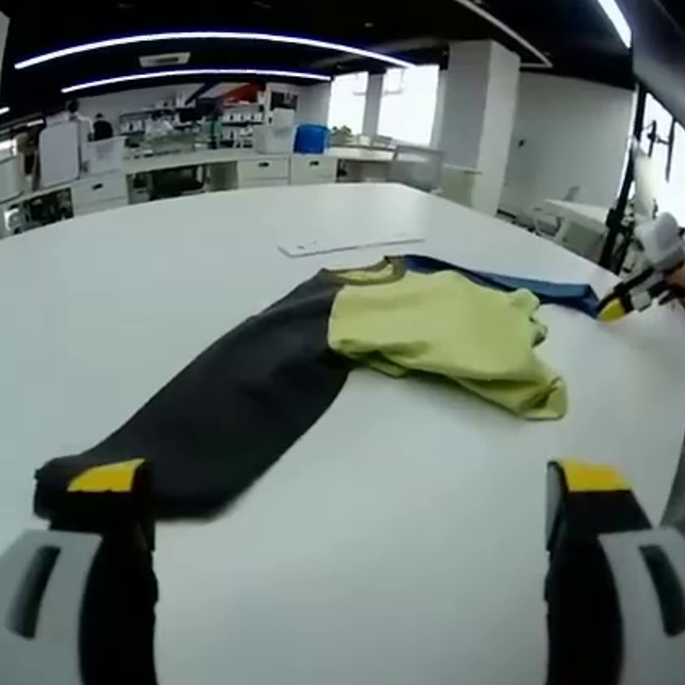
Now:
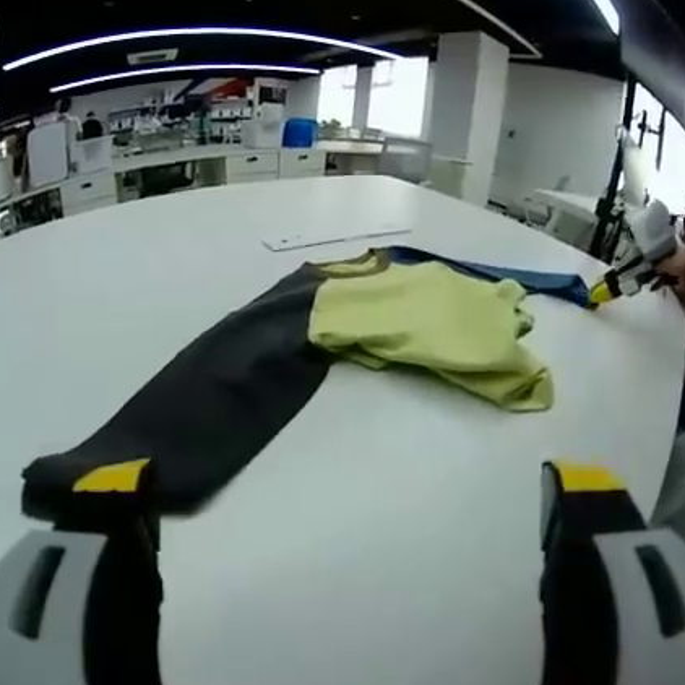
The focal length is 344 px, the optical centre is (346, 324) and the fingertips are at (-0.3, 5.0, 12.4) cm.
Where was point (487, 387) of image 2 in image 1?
[504, 396]
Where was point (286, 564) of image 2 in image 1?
[304, 568]
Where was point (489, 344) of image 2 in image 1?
[506, 354]
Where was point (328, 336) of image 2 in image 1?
[349, 343]
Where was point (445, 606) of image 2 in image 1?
[456, 610]
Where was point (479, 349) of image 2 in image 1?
[496, 358]
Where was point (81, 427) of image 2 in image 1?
[95, 429]
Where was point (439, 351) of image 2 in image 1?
[457, 360]
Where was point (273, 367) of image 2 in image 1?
[294, 374]
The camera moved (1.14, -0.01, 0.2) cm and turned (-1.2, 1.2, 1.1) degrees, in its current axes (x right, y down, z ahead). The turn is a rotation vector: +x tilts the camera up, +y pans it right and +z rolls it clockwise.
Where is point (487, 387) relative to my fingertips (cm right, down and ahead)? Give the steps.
Same point in image 1: (504, 396)
Lens distortion: too large to triangulate
Depth by eye ≈ 27.2 cm
Right of the camera ≈ 12.1 cm
Down from the camera ≈ 5.4 cm
Offset = (right, down, depth) − fingertips = (12.1, 5.4, 27.2) − (-0.3, 5.0, 12.4) = (12.4, 0.4, 14.8) cm
Between the fingers? no
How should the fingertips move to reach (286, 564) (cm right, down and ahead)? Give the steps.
Same point in image 1: (304, 568)
Lens distortion: too large to triangulate
Depth by eye ≈ 15.4 cm
Right of the camera ≈ -3.3 cm
Down from the camera ≈ 13.3 cm
Offset = (right, down, depth) − fingertips = (-3.3, 13.3, 15.4) − (-0.3, 5.0, 12.4) = (-3.0, 8.3, 3.0) cm
Between the fingers? no
